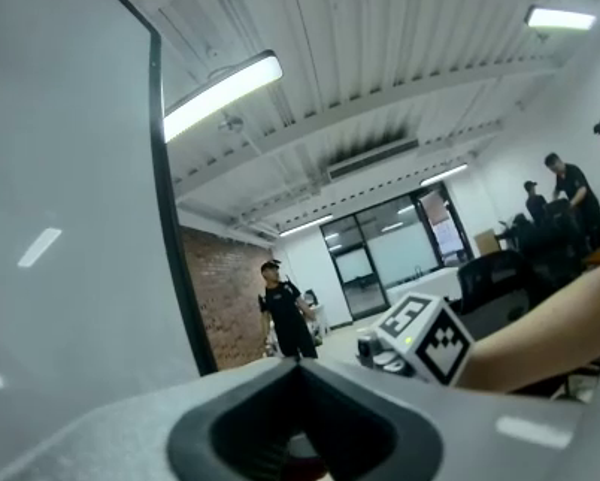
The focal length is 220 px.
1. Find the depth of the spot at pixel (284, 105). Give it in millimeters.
Somewhere near 2011 millimeters.
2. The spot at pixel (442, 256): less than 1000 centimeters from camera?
Yes.
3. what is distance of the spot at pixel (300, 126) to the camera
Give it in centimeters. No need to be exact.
Around 226 centimeters.
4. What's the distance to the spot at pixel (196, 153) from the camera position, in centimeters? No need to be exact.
221 centimeters from the camera.
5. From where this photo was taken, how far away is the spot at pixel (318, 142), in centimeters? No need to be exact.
Around 286 centimeters.
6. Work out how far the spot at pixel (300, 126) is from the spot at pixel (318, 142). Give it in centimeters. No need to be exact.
My estimate is 65 centimeters.
